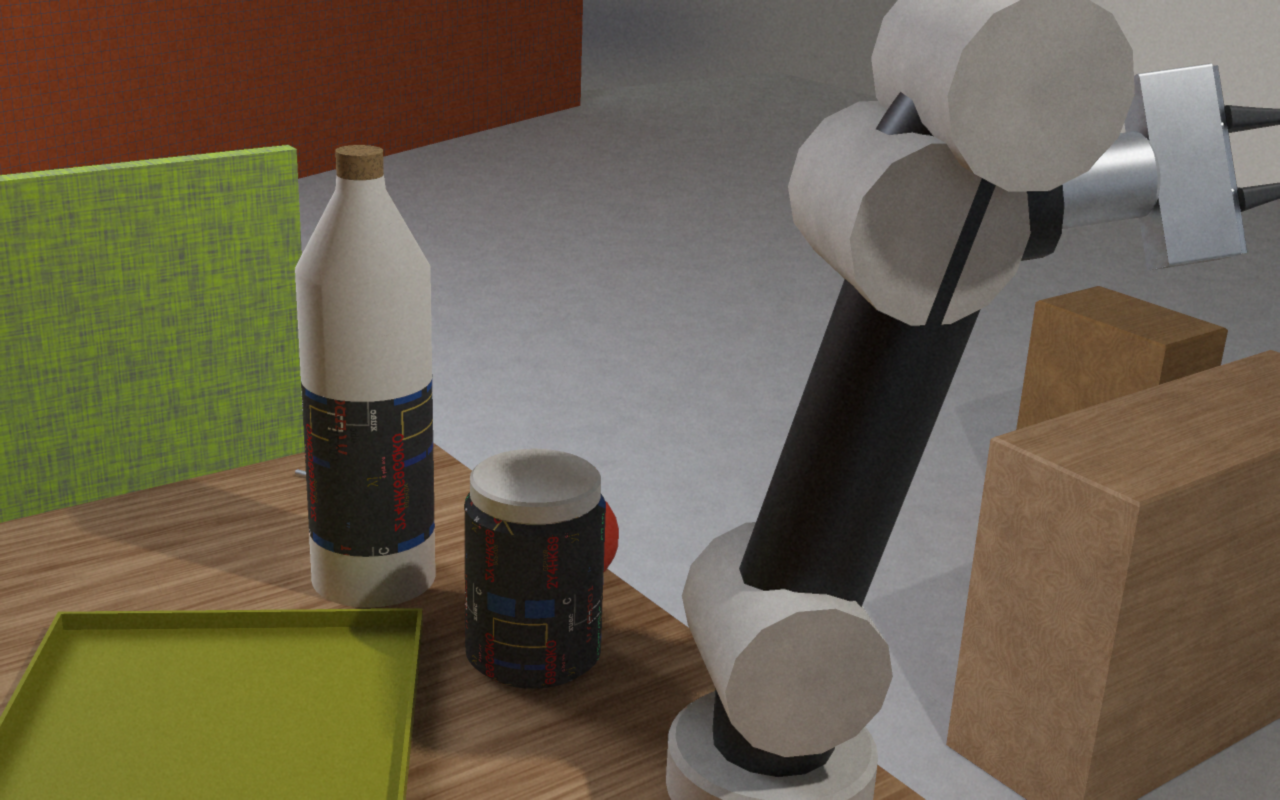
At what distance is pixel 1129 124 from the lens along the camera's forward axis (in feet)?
2.46

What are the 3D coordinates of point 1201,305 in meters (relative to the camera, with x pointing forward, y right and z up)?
(3.916, 1.514, 0.255)

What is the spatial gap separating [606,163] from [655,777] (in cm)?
443.6

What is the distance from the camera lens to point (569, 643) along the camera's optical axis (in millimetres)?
914

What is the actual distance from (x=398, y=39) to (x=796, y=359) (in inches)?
91.56

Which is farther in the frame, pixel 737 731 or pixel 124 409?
pixel 124 409

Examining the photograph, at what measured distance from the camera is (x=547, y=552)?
0.88 m

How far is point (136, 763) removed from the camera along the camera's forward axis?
2.738 feet

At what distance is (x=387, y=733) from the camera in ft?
2.86

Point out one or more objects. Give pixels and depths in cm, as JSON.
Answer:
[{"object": "bottle", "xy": [367, 393], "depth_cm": 94.8}]

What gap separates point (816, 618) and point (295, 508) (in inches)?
21.25

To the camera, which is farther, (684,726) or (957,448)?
(957,448)

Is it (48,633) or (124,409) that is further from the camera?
(124,409)

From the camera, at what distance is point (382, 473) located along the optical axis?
972 millimetres

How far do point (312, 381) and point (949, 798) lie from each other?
1269 millimetres

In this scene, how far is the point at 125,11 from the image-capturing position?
4050 mm

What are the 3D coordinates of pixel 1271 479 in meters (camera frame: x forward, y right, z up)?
(1.852, 0.805, -0.101)

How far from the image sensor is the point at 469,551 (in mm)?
908
